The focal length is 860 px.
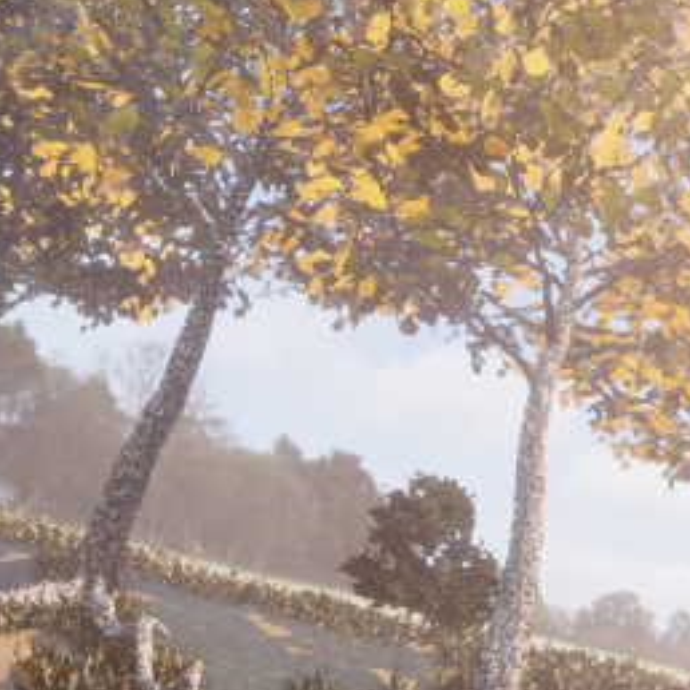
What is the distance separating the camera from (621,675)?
111ft

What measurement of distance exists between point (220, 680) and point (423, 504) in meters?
7.80

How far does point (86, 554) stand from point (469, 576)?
12.4 metres

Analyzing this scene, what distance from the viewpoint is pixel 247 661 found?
90.9 ft

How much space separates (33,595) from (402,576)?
11245mm

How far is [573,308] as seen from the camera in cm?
3093

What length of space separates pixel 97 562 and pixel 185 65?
24.7 m

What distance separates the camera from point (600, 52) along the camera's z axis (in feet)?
70.7

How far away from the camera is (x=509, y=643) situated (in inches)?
1056

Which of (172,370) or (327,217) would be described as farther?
(172,370)

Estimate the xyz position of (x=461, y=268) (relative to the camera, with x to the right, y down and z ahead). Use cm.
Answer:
(520, -360, 3817)

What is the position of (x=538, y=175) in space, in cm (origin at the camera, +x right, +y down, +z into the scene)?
(665, -595, 2889)

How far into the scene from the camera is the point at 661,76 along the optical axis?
23882 mm

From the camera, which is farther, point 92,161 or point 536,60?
point 92,161

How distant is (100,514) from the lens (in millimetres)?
29167

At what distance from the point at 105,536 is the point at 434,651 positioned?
41.2 feet

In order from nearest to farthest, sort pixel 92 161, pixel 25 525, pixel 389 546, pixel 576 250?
pixel 389 546 < pixel 576 250 < pixel 92 161 < pixel 25 525

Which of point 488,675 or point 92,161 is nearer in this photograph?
point 488,675

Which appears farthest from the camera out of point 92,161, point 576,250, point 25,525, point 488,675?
point 25,525

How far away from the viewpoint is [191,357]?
1212 inches

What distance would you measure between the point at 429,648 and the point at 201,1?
25.2 meters

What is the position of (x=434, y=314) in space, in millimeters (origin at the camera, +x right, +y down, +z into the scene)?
(4085, -1616, 39164)

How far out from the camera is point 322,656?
100.0 ft
